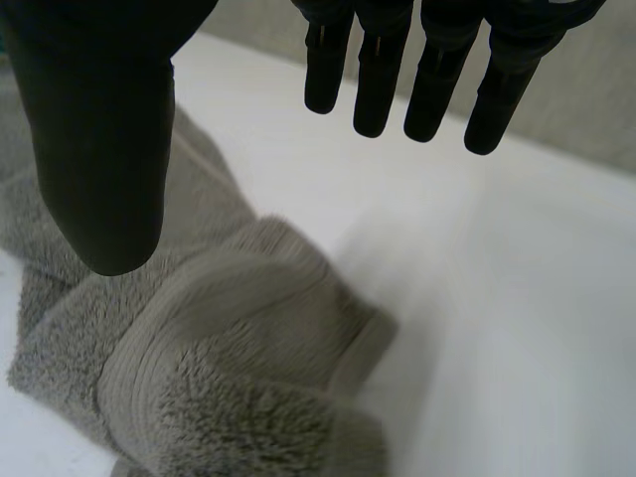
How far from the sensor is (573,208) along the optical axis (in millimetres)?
425

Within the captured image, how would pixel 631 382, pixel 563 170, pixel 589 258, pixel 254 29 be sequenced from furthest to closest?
pixel 254 29 → pixel 563 170 → pixel 589 258 → pixel 631 382

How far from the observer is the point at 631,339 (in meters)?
0.287

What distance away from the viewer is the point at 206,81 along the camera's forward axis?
558 mm

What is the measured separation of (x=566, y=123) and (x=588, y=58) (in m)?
0.085

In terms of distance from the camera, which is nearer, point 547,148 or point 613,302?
point 613,302

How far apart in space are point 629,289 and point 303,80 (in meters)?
0.495

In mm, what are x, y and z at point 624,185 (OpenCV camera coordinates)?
(395, -64, 493)

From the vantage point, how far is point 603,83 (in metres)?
0.499

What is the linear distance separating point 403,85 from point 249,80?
239 millimetres

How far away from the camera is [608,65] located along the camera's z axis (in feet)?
1.597

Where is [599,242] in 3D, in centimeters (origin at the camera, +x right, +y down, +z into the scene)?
(27.9, 0.8, 38.0)

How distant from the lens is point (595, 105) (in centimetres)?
51.5

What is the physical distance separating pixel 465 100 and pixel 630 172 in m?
0.243

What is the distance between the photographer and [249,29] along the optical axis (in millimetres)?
701

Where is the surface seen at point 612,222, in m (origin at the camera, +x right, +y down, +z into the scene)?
(0.319, -0.014, 0.415)

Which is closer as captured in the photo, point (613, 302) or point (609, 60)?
point (613, 302)

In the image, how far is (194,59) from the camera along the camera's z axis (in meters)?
0.630

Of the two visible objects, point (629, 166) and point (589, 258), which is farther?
point (629, 166)

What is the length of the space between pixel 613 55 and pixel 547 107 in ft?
0.291

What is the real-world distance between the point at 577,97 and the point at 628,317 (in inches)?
13.62

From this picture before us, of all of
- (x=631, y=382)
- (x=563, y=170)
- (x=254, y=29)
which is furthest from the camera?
(x=254, y=29)

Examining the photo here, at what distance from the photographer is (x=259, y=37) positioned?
0.700 meters
